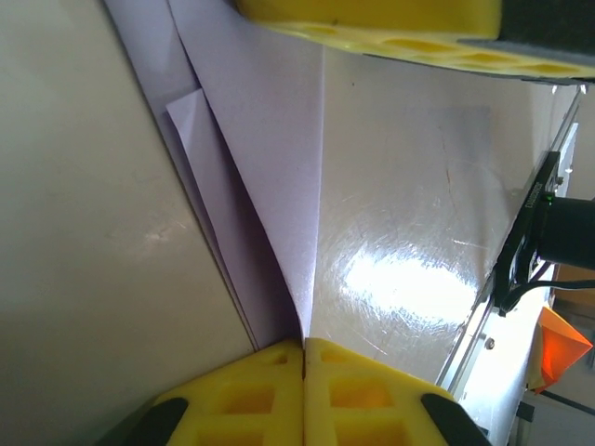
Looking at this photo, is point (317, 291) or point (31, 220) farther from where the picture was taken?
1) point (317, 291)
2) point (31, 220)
1
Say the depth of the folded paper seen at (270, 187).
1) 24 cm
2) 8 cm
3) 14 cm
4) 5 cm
2
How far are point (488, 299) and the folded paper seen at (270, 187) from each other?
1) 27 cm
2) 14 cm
1
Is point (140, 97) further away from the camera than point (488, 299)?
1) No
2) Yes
1
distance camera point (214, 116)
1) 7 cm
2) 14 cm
1
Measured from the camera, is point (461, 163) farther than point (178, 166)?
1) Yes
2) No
1
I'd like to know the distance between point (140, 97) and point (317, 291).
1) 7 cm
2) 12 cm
1
